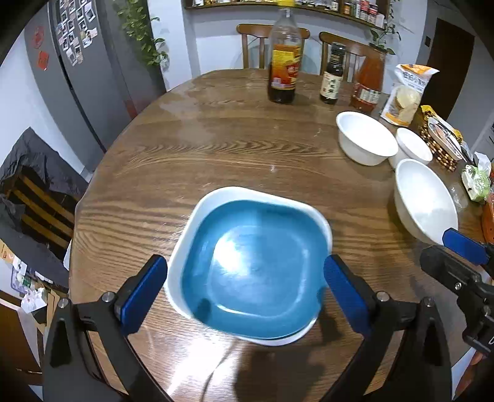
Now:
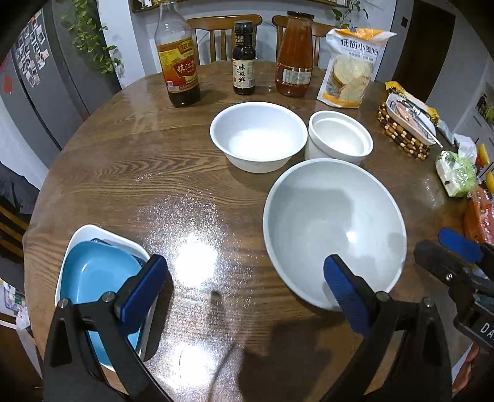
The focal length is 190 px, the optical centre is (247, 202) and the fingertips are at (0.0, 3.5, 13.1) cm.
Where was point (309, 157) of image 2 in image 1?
[397, 158]
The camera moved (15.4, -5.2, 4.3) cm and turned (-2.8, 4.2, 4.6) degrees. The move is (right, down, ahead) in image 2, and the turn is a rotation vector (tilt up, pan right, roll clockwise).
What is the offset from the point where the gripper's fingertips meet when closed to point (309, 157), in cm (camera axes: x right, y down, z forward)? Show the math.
Same point in image 1: (397, 158)
Lens distortion: too large to triangulate
Depth ≈ 22.5 cm
Right of the camera ≈ 7.7 cm
Down from the camera ≈ -5.7 cm
Offset = (right, down, depth) - fingertips = (7.7, -5.7, 22.5) - (0.0, 3.5, 13.1) = (7.7, -9.2, 9.4) cm
Between the fingers? no
